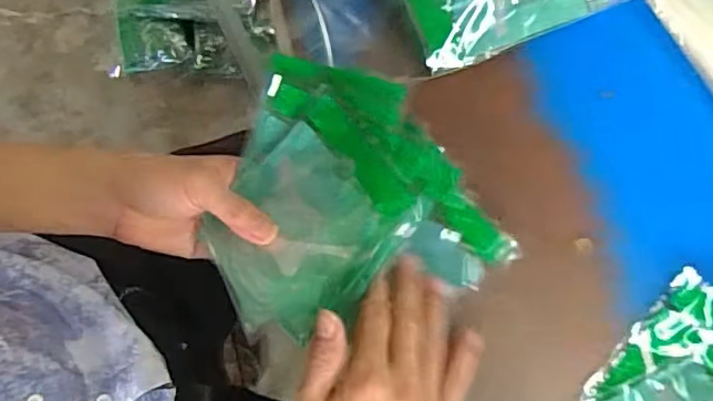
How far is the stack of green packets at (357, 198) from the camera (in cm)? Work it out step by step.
Opposite edges: (287, 56), (453, 289)
Physical span ≈ 18.9 cm
Apparent span = √((453 − 287)² + (289 − 56)²) = 286 px
Focal length ≈ 610 px
Depth = focal length × physical span / apparent span = 610 × 18.9 / 286 = 40.3 cm
